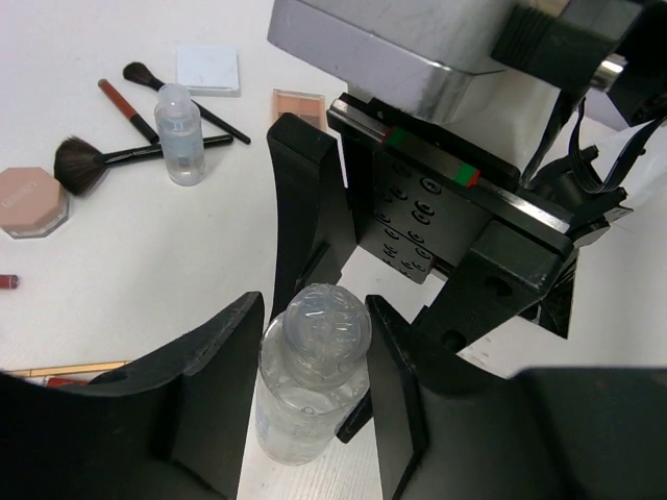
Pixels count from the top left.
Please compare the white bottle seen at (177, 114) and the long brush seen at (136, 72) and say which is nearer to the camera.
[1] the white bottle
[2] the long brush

1

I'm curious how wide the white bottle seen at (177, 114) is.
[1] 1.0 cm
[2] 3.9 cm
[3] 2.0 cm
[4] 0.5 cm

2

